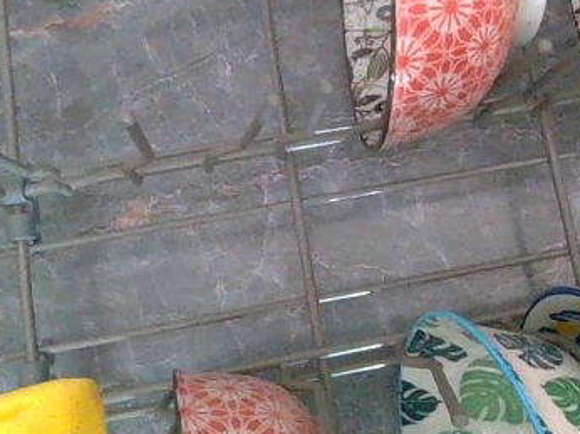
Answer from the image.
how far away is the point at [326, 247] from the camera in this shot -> 30.1 cm
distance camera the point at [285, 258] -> 30.1 cm
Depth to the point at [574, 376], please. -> 18.6 cm
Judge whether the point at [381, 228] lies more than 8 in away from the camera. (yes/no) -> Yes
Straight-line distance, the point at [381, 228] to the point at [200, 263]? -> 8.3 cm
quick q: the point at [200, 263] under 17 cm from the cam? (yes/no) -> No
